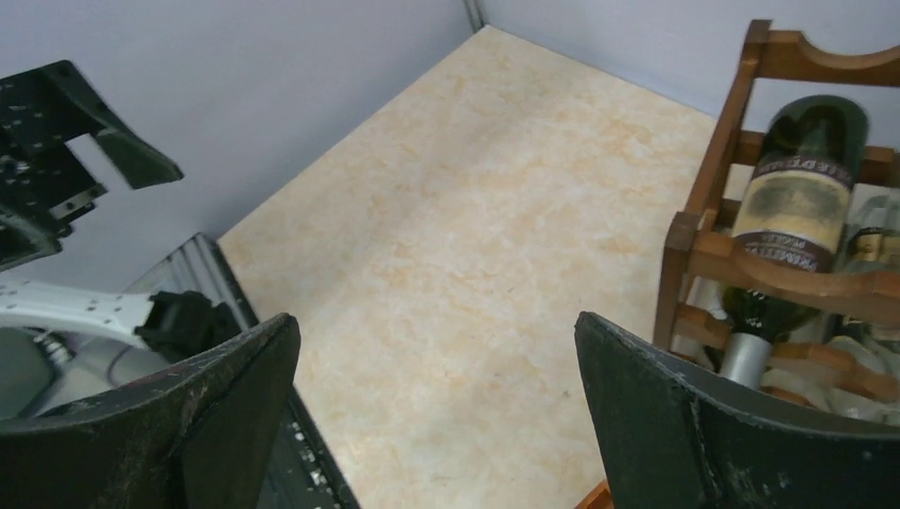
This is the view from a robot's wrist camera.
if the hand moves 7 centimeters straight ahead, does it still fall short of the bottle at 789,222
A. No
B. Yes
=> B.
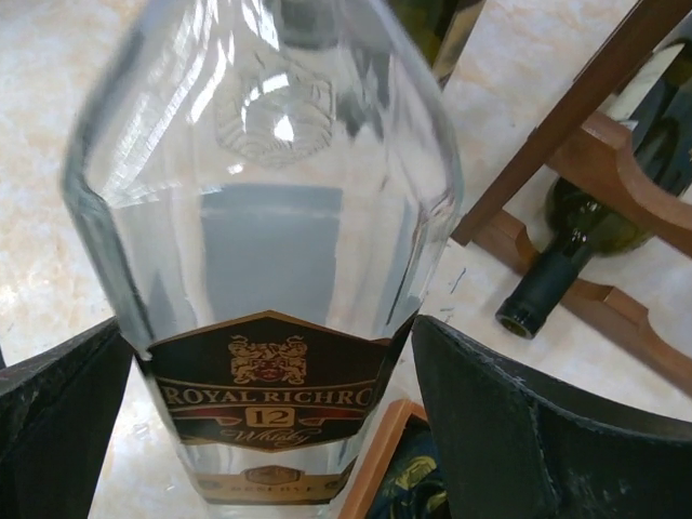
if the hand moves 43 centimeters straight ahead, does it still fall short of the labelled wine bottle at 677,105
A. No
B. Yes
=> A.
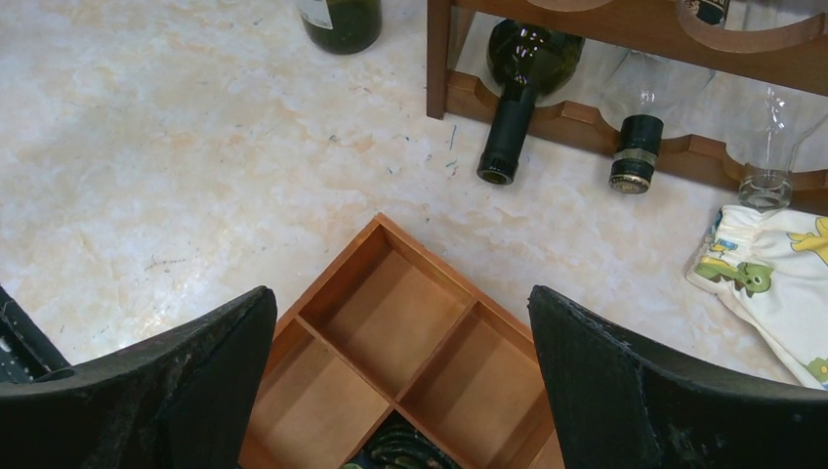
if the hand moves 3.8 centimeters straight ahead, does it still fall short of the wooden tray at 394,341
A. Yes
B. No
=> A.
